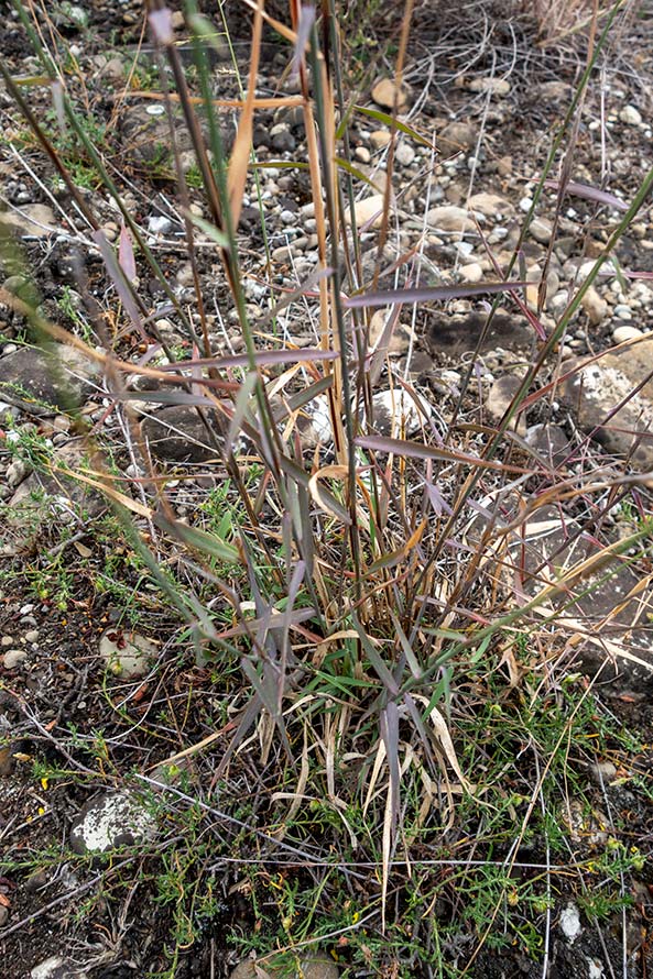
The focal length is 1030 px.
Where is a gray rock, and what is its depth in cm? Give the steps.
Position in the image: (111, 824)
Edge pixels: (71, 835), (149, 813)
Span in the image = sqrt((149 - 71)**2 + (835 - 813)**2) = 81 px
Real span ~ 5.9 cm
Depth = focal length * real span / span in the image = 1030 * 5.9 / 81 = 75.0 cm
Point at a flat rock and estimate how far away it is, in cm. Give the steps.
Position in the image: (472, 331)
Edge pixels: (428, 331), (532, 332)
Span in the image = sqrt((532 - 428)**2 + (332 - 331)**2) = 104 px
Real span ~ 10.8 cm
Depth = focal length * real span / span in the image = 1030 * 10.8 / 104 = 107.0 cm
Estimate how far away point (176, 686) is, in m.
0.807
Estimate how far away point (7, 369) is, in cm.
99.6
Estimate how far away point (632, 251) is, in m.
1.201
